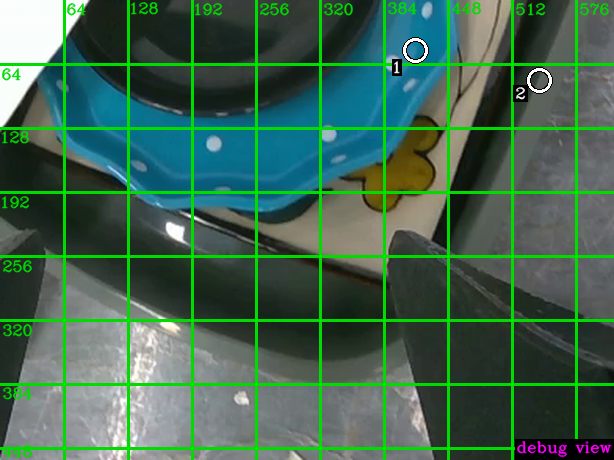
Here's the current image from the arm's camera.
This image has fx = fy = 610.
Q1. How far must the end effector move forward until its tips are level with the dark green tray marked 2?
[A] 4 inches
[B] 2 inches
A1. A

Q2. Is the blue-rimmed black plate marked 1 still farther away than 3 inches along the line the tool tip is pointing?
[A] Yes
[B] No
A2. A

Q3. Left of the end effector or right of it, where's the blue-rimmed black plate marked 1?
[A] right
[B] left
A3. A

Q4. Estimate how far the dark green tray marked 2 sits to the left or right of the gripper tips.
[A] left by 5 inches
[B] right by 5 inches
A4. B

